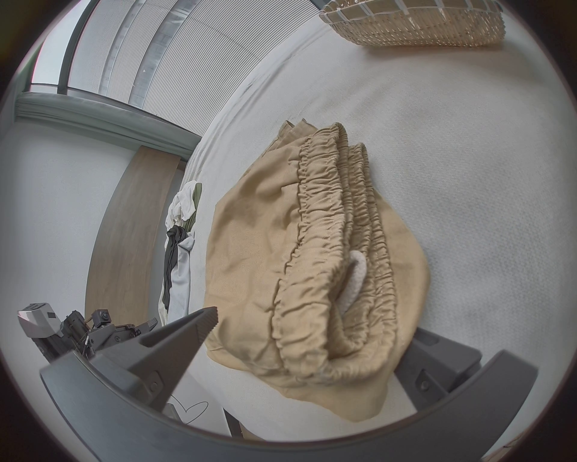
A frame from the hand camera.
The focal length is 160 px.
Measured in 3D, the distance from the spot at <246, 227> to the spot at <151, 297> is 98.6 cm.
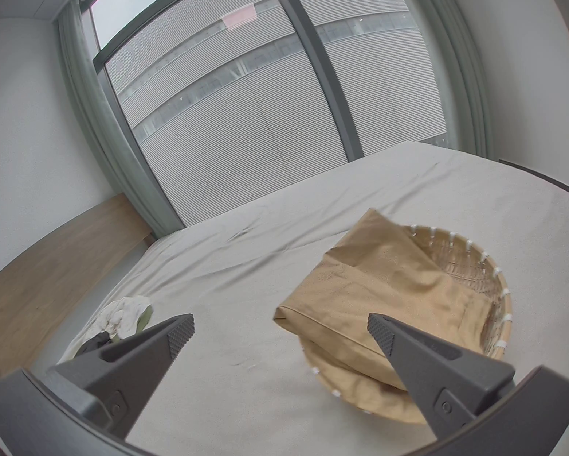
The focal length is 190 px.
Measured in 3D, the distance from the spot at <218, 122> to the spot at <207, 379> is 126.8 cm.
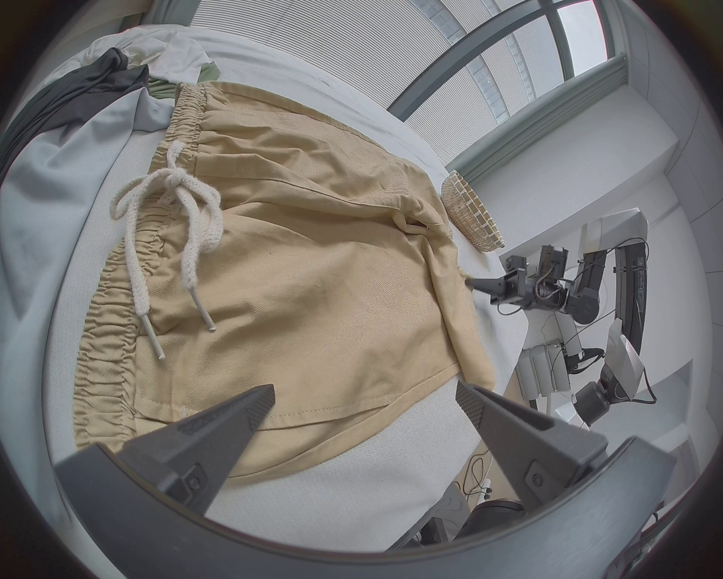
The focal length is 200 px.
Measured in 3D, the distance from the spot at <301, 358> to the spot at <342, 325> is 4.3 cm.
